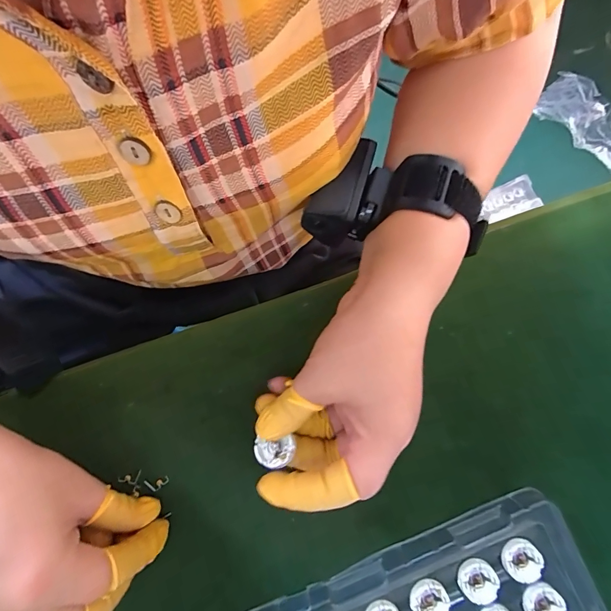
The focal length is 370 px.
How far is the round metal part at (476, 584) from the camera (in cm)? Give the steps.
Opposite edges: (478, 558), (478, 605)
Actual size ≈ 2.9 cm
Apparent size = 605 − 558 = 47 px
Depth = focal length × actual size / apparent size = 370 × 2.9 / 47 = 22.8 cm
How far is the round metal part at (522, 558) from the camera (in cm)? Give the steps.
Opposite edges: (522, 537), (522, 583)
Actual size ≈ 2.8 cm
Apparent size = 583 − 537 = 46 px
Depth = focal length × actual size / apparent size = 370 × 2.8 / 46 = 22.5 cm
